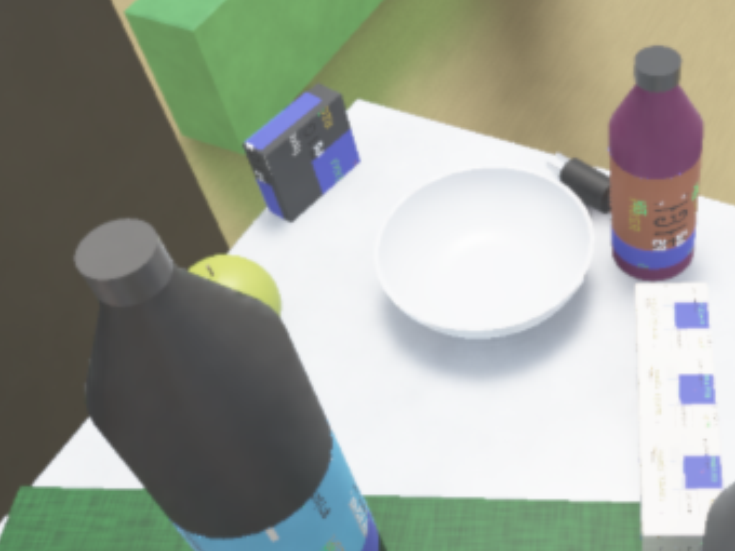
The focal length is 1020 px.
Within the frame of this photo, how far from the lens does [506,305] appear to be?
0.743m

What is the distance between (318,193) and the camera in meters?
0.852

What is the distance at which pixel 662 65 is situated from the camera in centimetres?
61.6

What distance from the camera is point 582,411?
0.676m

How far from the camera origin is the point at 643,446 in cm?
60.4

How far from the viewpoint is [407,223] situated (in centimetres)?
77.9

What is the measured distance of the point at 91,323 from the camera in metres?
1.147

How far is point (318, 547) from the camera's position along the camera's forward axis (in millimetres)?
526
